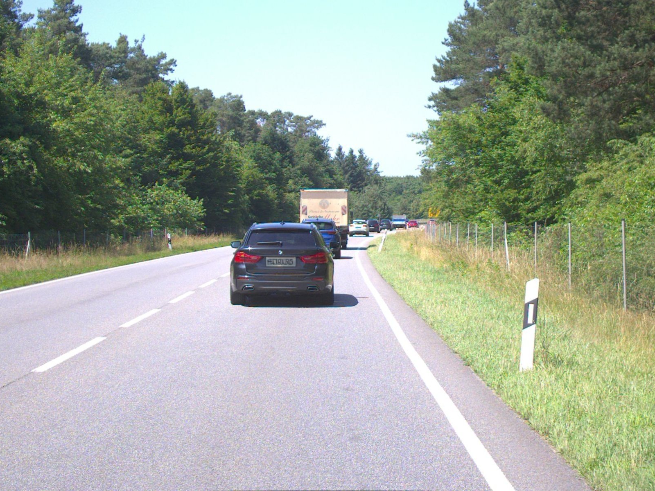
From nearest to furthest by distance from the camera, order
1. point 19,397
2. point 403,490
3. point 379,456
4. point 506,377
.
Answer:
point 403,490 < point 379,456 < point 19,397 < point 506,377

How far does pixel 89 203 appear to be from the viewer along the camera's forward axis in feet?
222

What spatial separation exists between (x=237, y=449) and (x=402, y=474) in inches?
51.8

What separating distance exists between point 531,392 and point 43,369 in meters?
5.20

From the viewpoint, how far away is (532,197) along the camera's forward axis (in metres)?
62.3

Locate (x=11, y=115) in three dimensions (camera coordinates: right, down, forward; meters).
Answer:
(-12.68, -5.19, 56.18)

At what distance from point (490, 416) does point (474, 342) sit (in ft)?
17.8

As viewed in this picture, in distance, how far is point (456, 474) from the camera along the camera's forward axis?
27.7 ft

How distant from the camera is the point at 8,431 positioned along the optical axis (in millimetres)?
10024

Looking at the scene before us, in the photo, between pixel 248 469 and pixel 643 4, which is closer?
pixel 248 469

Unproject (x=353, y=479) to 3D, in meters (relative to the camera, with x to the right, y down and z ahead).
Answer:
(0.15, 1.37, 8.29)

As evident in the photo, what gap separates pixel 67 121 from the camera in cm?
6371

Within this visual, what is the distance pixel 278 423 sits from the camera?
34.5 ft

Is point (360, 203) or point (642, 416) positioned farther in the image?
point (360, 203)

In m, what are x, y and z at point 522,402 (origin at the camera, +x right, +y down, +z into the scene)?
(1.59, 1.27, 11.47)

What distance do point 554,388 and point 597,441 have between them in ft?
8.14

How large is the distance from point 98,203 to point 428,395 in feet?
180

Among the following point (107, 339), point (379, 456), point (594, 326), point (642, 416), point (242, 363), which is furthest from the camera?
point (594, 326)

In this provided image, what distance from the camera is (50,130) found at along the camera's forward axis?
58.5m

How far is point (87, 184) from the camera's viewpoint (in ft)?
201

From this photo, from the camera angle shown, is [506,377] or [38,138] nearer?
[506,377]

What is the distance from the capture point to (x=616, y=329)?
1790cm

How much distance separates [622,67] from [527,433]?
31865 mm
